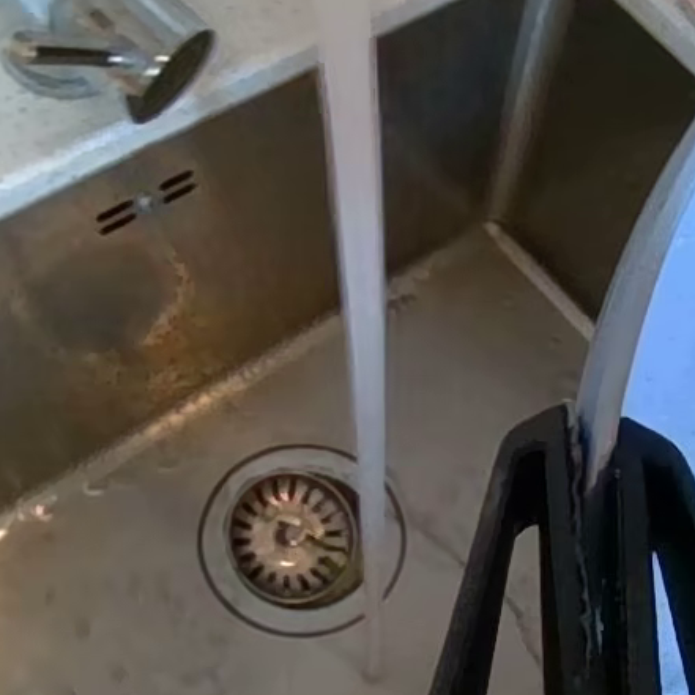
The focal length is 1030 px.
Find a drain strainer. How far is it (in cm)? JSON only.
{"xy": [282, 539], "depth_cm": 59.8}
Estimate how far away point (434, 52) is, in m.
0.506
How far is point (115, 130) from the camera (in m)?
0.430
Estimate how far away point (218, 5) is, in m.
0.461
